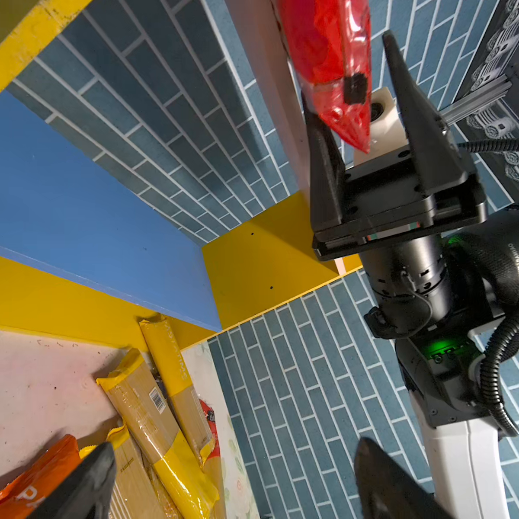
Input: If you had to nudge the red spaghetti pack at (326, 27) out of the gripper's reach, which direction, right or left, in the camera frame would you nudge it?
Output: Right
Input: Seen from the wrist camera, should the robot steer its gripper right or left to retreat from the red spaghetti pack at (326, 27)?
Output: Left
